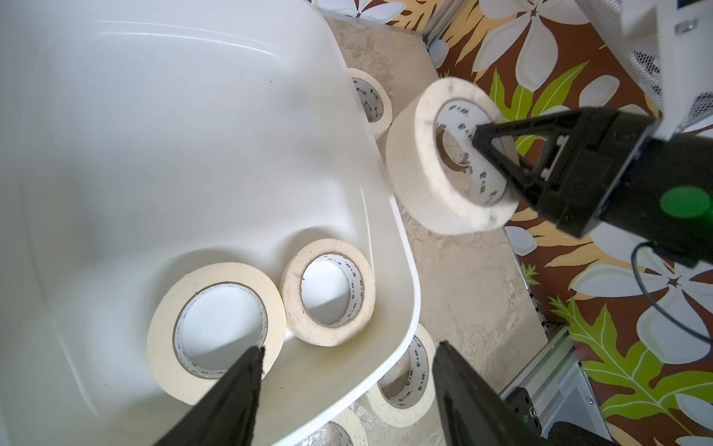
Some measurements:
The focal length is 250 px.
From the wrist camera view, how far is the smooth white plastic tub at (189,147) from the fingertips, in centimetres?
31.6 centimetres

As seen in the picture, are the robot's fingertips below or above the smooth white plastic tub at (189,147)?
below

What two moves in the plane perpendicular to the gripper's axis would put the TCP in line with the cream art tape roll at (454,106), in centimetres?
8.0 centimetres right, then 7.3 centimetres up

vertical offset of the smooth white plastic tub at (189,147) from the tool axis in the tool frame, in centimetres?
2.4 centimetres up

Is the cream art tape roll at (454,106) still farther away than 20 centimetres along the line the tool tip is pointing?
no

